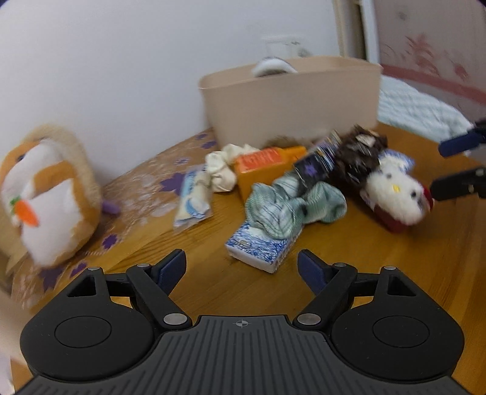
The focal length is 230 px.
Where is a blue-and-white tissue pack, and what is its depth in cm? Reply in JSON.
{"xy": [250, 244], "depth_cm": 18.9}
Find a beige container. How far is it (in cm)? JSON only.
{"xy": [333, 92], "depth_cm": 27.1}
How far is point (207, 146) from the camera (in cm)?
40.6
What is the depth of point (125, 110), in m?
0.362
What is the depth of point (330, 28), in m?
0.578
